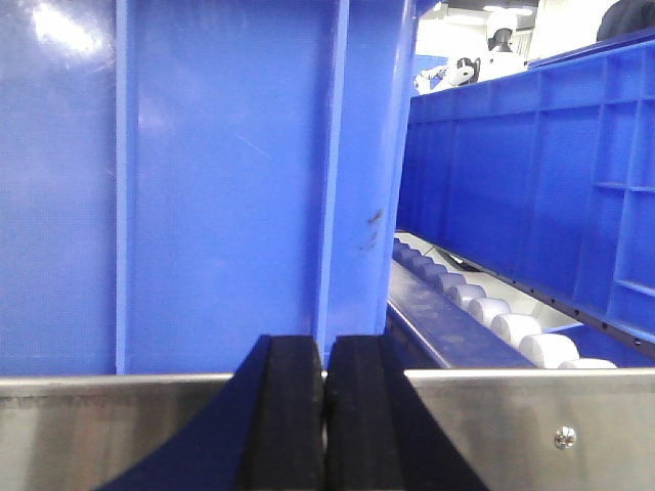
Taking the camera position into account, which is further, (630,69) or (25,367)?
(630,69)

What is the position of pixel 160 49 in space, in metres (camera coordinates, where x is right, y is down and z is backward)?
(-0.056, -0.062, -0.183)

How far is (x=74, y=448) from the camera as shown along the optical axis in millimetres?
205

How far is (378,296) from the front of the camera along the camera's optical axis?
0.721 feet

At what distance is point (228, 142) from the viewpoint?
0.631 feet

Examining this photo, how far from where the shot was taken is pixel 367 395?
0.283 ft

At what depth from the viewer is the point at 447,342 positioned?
274 mm

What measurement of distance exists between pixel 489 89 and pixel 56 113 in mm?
369

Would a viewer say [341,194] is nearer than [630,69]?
Yes

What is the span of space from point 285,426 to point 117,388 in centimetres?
14.5

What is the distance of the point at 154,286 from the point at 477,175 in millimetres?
355

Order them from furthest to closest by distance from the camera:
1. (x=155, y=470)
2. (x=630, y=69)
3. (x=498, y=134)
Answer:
(x=498, y=134)
(x=630, y=69)
(x=155, y=470)

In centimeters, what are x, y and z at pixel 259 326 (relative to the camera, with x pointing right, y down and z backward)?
(-2.3, 4.4, -21.1)

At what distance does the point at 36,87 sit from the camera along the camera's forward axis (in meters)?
0.179

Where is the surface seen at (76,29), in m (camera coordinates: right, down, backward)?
(-0.083, -0.067, -0.177)

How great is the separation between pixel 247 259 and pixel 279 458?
5.34 inches

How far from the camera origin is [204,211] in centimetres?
19.8

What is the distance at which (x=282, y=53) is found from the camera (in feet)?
0.621

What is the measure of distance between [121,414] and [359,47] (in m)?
0.172

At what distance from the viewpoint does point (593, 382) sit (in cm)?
21.5

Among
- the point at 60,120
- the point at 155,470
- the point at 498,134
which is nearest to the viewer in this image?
the point at 155,470

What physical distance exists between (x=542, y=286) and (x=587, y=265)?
1.77 inches
